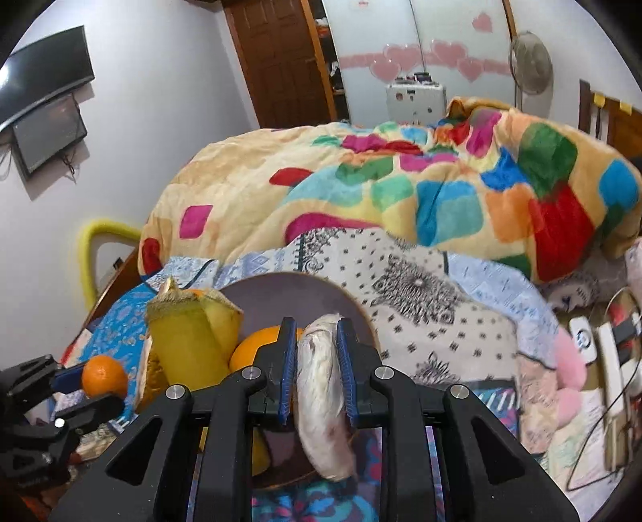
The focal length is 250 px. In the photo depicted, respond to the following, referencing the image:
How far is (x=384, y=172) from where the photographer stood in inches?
18.33

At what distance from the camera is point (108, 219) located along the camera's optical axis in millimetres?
970

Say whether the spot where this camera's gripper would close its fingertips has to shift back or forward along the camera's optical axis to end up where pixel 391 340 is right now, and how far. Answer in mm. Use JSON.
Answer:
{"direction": "forward", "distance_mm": 43}

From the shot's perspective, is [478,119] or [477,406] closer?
[477,406]

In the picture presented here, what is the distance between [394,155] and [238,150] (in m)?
0.437

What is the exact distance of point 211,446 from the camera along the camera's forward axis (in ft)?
0.150

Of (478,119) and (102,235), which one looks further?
(102,235)

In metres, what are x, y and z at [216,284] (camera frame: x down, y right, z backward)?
(0.031, -0.163, -0.396)

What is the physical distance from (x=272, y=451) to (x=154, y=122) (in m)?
1.815

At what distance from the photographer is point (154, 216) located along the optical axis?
58.9 centimetres

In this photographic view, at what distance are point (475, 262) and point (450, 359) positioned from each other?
21.6 cm

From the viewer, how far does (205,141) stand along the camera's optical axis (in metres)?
1.718

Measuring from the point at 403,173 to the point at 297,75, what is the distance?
224.4 cm

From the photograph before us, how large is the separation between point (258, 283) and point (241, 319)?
0.263 feet

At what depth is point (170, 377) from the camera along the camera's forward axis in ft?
0.344

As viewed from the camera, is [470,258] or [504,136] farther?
[504,136]

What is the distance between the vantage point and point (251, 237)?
1.408ft

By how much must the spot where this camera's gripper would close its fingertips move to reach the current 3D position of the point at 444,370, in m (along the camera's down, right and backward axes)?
(0.036, 0.090, -0.016)

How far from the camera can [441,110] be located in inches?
43.32

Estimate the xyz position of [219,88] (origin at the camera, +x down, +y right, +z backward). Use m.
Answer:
(-1.677, -0.885, -1.770)

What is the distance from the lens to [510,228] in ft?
0.955

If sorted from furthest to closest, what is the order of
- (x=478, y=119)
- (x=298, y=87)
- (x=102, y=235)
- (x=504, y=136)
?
(x=298, y=87) > (x=102, y=235) > (x=478, y=119) > (x=504, y=136)

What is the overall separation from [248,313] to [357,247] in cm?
16.2

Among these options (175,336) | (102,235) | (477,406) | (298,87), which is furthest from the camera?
(298,87)

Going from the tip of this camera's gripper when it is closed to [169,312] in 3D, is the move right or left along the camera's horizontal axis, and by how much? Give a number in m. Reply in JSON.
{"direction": "left", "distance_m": 0.074}

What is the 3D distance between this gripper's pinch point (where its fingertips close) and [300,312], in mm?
81

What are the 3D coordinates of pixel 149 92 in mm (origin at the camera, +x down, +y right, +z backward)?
(-1155, -1094, -1064)
